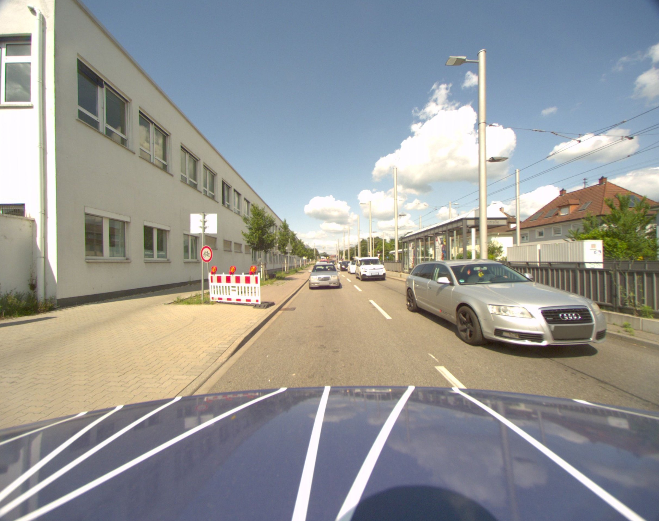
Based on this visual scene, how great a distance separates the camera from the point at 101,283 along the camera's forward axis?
8978 mm

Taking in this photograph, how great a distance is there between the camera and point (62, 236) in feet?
25.1

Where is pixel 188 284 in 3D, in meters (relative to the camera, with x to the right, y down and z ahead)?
(-8.38, 1.45, 14.72)

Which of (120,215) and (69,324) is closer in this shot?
(69,324)

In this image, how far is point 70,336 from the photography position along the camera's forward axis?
5305mm

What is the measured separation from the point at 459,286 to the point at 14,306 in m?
11.5

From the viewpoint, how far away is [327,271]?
54.7 ft

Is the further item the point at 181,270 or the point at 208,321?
the point at 181,270

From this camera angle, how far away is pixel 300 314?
7.93 metres

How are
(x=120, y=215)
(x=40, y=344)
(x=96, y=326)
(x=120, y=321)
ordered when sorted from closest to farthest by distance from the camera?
(x=40, y=344) < (x=96, y=326) < (x=120, y=321) < (x=120, y=215)

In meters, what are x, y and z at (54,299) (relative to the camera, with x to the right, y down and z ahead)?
(-8.25, 1.18, 7.40)

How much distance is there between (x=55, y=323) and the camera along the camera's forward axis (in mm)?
6353

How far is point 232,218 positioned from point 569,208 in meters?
42.3

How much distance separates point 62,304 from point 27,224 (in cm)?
251

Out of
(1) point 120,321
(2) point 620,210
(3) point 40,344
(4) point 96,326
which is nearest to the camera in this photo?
(3) point 40,344

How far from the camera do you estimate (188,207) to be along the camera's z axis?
1492cm

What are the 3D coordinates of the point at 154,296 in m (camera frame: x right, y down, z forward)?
(-7.84, 1.62, 11.04)

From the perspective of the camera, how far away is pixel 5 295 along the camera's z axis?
265 inches

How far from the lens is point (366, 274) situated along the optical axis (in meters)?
18.0

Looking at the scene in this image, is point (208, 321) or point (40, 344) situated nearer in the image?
point (40, 344)

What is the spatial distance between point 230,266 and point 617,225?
35.8 meters

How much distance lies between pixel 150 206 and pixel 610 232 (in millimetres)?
37316

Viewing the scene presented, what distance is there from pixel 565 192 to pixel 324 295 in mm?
45736
